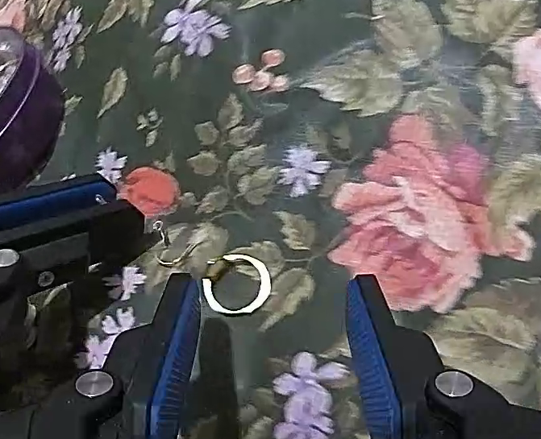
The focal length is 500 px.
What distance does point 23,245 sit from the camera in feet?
0.404

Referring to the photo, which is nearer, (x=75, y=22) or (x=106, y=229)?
(x=106, y=229)

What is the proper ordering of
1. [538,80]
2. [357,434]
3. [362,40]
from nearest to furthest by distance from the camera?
1. [357,434]
2. [538,80]
3. [362,40]

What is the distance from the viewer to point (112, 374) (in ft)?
0.266

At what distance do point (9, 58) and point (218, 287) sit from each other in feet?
0.403

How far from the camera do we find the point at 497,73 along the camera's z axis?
13.5 centimetres

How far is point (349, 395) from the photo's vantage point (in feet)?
0.374

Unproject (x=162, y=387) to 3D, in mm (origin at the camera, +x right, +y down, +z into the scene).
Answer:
(-18, 29, 81)

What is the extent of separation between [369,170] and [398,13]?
56 mm

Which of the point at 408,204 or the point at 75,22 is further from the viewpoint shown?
the point at 75,22

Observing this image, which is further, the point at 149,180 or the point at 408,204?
the point at 149,180

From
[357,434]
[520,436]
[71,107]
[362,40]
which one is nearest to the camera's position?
[520,436]

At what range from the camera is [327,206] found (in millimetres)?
145

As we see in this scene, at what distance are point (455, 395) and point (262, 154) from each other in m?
0.098

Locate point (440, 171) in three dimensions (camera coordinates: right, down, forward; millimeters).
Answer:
(48, -13, 135)

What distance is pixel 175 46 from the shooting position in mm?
170

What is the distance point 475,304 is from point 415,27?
0.089 m

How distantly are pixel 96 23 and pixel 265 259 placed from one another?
126 millimetres

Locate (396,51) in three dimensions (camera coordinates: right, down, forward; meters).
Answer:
(0.040, -0.052, 0.148)

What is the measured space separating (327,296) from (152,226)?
0.204 feet

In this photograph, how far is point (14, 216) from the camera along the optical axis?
5.27 inches

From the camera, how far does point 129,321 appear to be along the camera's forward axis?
0.145 meters

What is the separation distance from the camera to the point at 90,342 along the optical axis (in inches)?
5.64
